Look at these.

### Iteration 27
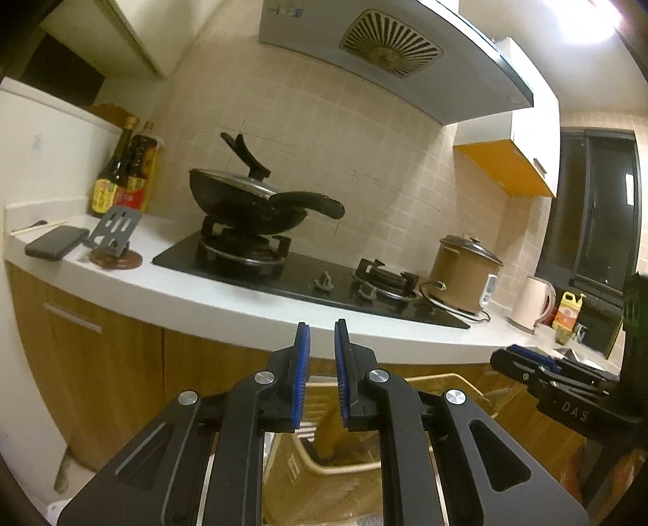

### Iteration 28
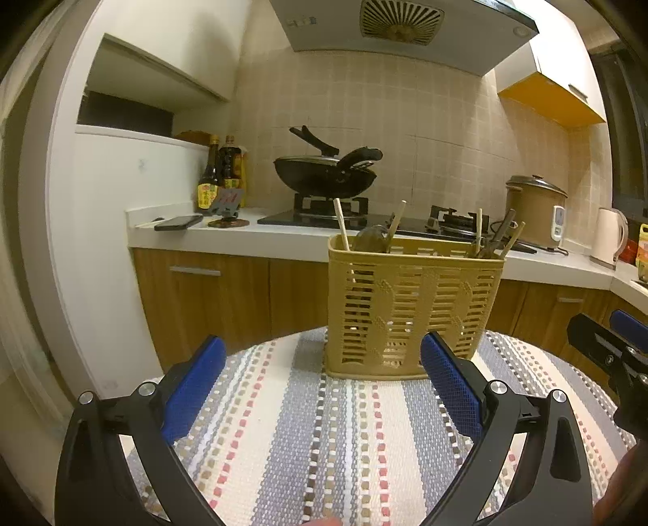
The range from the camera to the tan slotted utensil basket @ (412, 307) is 0.224 m.
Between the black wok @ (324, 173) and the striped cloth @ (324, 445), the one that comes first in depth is the striped cloth.
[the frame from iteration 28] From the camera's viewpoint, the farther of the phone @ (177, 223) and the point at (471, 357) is the phone @ (177, 223).
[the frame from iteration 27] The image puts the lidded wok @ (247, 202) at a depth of 0.449 m.
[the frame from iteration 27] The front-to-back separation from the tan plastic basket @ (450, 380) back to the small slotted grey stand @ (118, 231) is 0.044 m.
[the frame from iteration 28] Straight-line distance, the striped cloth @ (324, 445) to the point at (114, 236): 0.620 m.
